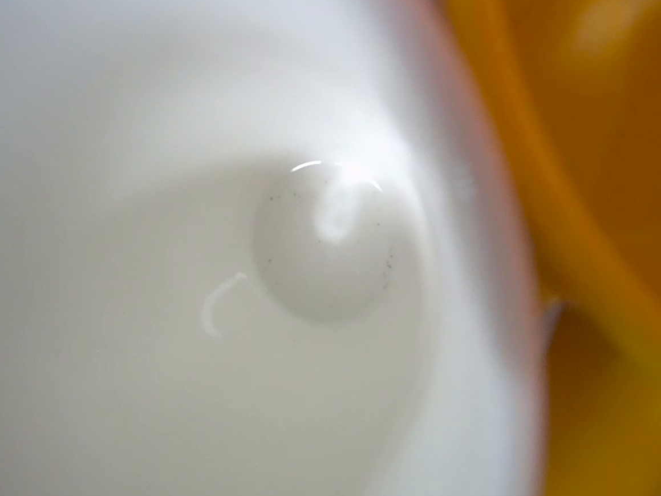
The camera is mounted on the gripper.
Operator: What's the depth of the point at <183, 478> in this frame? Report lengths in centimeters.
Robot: Approximately 9.0 cm.
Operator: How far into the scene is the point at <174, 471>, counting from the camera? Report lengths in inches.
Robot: It's about 3.5 in away.
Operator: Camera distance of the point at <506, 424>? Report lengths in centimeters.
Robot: Estimated at 5.7 cm.
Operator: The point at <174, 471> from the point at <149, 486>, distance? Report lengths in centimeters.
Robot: I get 0.6 cm.
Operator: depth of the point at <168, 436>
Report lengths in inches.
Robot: Roughly 3.7 in.
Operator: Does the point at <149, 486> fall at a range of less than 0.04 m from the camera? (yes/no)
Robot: No.
